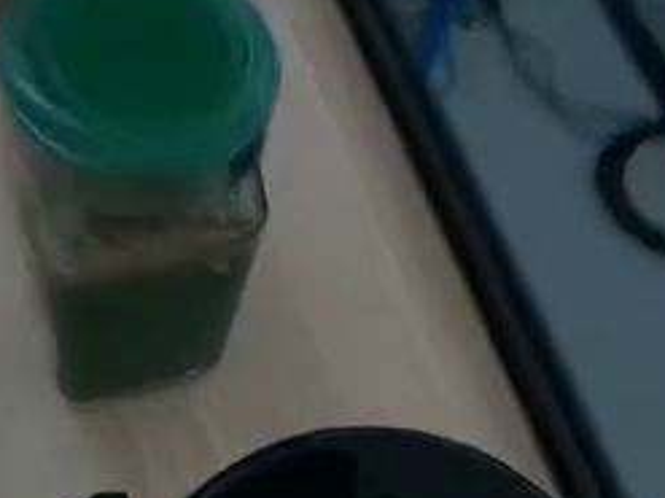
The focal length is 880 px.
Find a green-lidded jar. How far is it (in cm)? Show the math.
Location: (135, 49)
Opposite edges: (27, 189), (262, 143)
Apparent size = sqrt((262 - 27)**2 + (189 - 143)**2) = 239 px
Real size ~ 4.0 cm
Depth = focal length * real size / apparent size = 880 * 4.0 / 239 = 14.7 cm
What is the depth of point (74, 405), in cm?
37.9
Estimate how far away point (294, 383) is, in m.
0.396
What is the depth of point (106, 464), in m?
0.372
